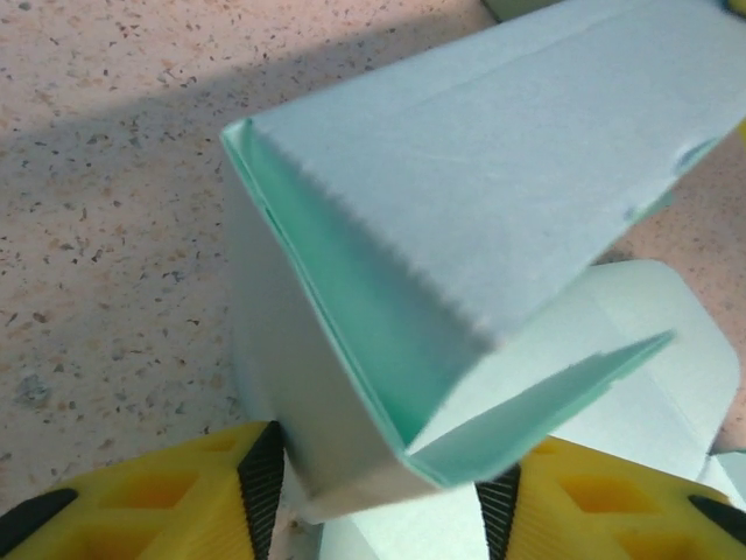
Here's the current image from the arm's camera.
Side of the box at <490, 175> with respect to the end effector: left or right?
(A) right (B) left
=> (A)
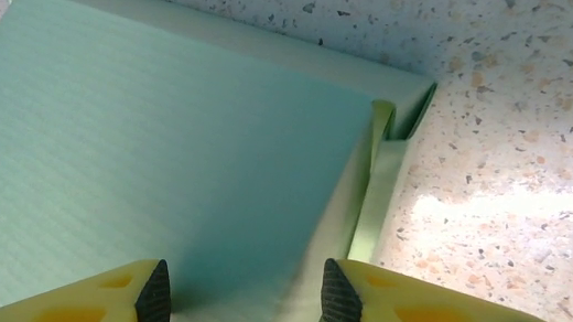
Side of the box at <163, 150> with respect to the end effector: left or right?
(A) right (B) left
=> (B)
